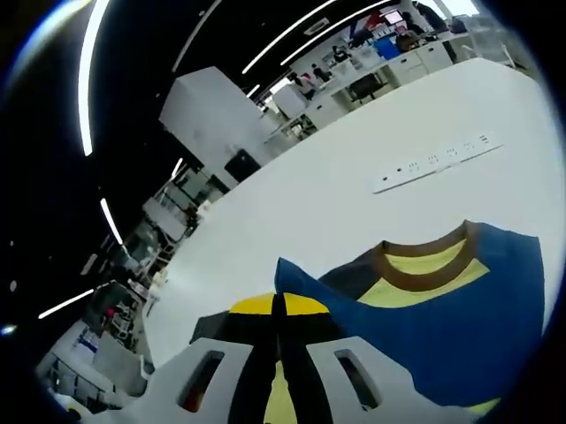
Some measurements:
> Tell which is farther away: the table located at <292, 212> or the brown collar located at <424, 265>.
table
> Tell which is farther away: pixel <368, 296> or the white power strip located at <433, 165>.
white power strip located at <433, 165>
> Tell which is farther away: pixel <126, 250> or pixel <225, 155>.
pixel <126, 250>
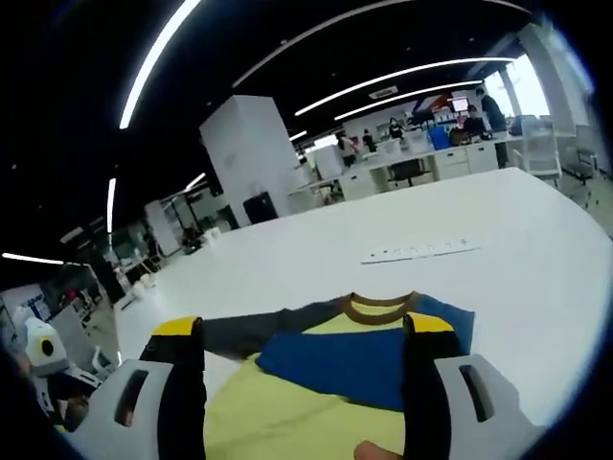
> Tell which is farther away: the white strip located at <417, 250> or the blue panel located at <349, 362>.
white strip
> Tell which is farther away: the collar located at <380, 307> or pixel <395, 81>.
pixel <395, 81>
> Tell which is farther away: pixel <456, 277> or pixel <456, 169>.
pixel <456, 169>
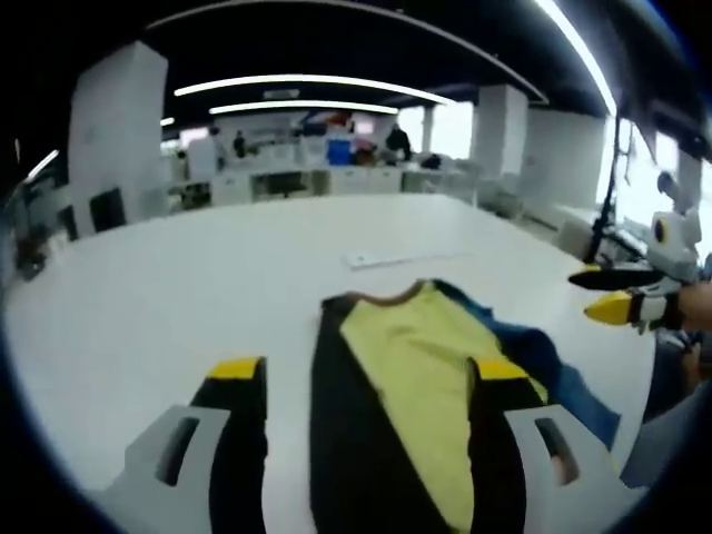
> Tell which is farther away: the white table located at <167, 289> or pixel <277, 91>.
pixel <277, 91>
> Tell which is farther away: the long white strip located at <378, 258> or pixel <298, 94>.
pixel <298, 94>
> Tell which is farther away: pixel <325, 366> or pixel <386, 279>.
pixel <386, 279>
